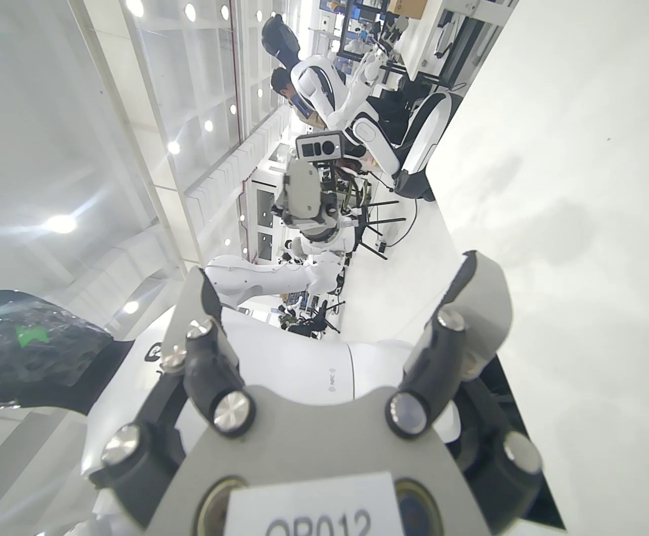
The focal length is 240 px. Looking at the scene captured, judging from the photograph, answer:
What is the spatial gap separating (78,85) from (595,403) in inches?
174.84

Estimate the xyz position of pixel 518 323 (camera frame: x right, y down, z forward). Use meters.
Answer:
(0.201, 0.068, 0.240)

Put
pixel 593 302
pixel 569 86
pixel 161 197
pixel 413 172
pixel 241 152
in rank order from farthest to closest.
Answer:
pixel 241 152 → pixel 161 197 → pixel 413 172 → pixel 569 86 → pixel 593 302

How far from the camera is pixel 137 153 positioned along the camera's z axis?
132.79 inches

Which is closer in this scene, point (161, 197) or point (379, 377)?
point (379, 377)

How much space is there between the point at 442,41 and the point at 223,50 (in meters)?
4.239

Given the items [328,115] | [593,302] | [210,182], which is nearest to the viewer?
[593,302]

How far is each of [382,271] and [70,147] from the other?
4100 millimetres

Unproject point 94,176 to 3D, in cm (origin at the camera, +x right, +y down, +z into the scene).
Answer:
(-316.3, -110.1, 304.0)

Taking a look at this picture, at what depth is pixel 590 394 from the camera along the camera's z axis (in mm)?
172

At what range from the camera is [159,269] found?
441.0cm

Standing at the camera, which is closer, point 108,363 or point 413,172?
point 108,363

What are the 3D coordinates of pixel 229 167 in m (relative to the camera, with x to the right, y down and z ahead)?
(-2.196, -2.057, 5.131)

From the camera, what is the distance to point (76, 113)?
2.643m

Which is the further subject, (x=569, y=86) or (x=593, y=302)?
(x=569, y=86)

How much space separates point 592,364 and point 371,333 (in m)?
2.801

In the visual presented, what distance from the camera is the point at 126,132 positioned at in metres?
3.129

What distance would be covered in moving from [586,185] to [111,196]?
475.8 centimetres

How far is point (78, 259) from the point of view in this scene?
10.383ft

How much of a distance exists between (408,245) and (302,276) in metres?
1.920

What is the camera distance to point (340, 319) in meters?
4.880

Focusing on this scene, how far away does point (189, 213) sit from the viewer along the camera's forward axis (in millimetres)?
4271

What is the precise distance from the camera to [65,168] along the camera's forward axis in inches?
106.38
